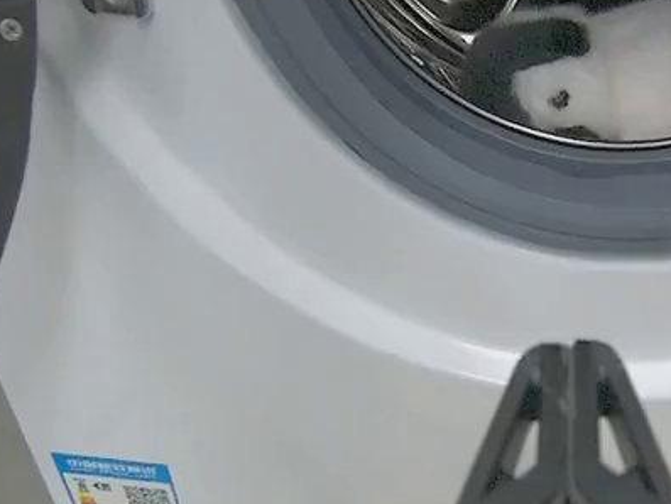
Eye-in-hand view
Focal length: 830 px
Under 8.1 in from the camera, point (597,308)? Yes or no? no
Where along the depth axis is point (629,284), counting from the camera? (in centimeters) around 39.4 cm
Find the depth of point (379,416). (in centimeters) around 46.1 cm
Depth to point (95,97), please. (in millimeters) around 398 mm
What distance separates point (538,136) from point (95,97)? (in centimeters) around 21.5 cm
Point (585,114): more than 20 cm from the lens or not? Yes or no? yes
